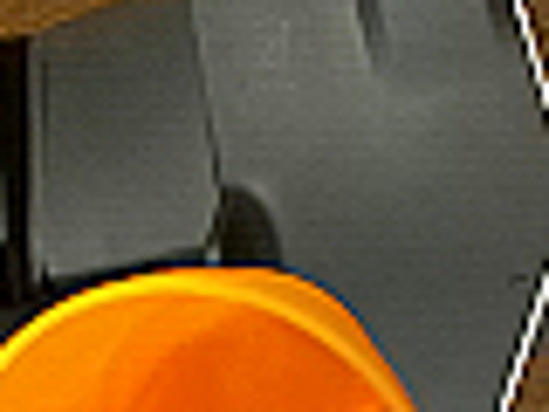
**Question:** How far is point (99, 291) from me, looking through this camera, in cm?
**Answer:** 11.6 centimetres

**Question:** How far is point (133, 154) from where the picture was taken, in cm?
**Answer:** 52.1 centimetres

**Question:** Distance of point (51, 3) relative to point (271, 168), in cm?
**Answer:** 44.0 centimetres

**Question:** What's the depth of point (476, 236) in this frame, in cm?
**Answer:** 38.7 centimetres

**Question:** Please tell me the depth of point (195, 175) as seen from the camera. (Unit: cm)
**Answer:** 49.2 centimetres

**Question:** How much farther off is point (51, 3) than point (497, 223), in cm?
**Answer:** 34.3 centimetres

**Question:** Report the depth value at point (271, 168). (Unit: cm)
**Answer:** 43.9 centimetres

